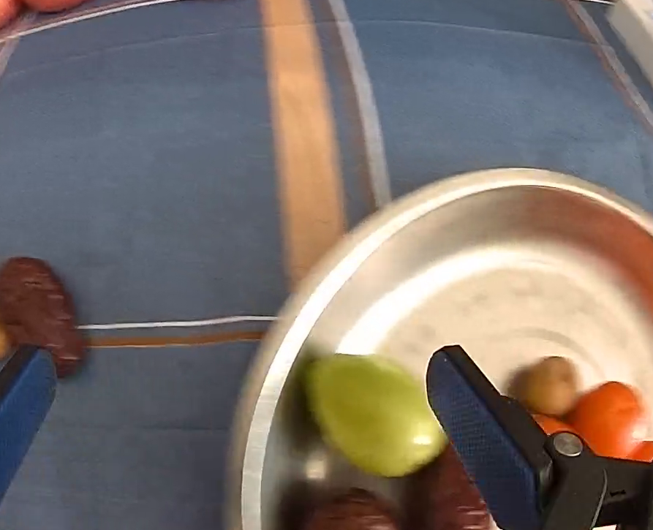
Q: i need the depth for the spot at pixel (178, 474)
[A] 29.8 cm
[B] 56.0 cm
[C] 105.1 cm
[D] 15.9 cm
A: [D]
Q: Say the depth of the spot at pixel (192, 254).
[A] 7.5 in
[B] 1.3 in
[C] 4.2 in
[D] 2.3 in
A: [A]
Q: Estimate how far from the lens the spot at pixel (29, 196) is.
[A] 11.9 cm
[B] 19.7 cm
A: [B]
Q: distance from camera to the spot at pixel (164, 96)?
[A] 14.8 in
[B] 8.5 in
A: [B]
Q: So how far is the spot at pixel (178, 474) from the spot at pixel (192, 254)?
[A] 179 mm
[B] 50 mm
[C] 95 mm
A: [C]
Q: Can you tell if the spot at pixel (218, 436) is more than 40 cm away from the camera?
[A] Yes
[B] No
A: [B]
